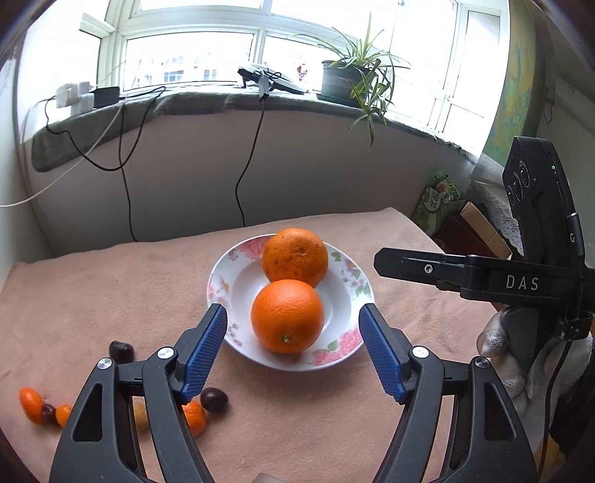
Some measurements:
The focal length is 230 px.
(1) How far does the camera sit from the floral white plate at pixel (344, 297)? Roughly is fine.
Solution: approximately 0.26 m
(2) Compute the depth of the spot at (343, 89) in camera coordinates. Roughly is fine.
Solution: approximately 0.45 m
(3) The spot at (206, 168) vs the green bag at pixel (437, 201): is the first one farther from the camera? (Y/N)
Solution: N
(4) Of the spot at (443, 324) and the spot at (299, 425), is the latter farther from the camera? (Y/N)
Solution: N
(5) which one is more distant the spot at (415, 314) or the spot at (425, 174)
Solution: the spot at (425, 174)
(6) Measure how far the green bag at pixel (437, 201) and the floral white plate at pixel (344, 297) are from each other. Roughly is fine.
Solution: approximately 0.69 m
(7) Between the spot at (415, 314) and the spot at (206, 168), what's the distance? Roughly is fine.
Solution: approximately 0.43 m
